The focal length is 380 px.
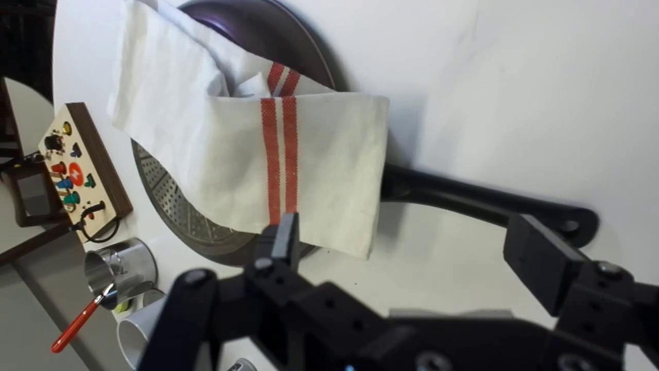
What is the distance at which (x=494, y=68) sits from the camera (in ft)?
0.916

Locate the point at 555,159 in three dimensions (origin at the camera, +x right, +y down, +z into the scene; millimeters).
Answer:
(163, -18, 273)

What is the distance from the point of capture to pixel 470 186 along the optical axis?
0.299m

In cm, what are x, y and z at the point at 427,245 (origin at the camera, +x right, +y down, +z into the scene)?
(9.0, 5.4, 34.2)

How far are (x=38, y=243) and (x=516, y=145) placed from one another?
5.760ft

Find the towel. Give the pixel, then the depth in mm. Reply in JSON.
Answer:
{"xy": [332, 165], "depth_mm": 307}

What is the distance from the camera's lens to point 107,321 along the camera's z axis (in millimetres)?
1308

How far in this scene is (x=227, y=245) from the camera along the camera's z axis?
385 mm

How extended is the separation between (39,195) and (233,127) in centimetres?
137.8

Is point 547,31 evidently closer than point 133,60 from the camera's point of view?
Yes

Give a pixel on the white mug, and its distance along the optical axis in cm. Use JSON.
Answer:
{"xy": [143, 324], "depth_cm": 47.2}

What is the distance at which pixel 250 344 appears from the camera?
0.516 metres

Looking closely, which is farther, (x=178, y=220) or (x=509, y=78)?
(x=178, y=220)

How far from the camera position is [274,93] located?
312mm

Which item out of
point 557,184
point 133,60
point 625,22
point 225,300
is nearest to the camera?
point 225,300

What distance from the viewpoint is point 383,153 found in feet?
0.978

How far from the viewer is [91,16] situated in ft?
1.780

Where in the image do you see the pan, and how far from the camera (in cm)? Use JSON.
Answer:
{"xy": [273, 38], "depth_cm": 35.3}

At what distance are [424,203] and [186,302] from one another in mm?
246

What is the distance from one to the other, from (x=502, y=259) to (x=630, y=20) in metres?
0.186
